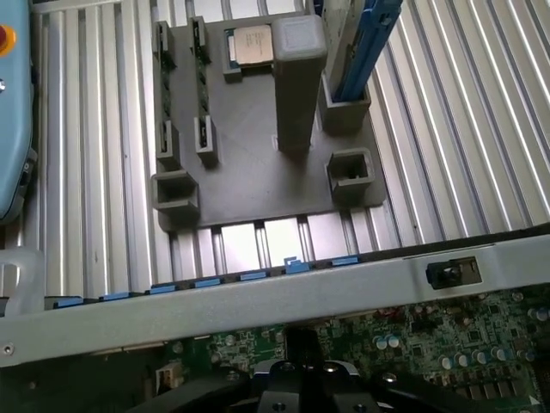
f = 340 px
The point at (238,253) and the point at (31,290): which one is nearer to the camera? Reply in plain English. The point at (31,290) is in front.
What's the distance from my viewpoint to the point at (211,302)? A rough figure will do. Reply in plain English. Depth: 12 cm.
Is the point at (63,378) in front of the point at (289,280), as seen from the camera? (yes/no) no
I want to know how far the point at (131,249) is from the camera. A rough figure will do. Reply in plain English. I'd say 31 cm.
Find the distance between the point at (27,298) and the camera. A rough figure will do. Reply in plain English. I'd estimate 16 cm.
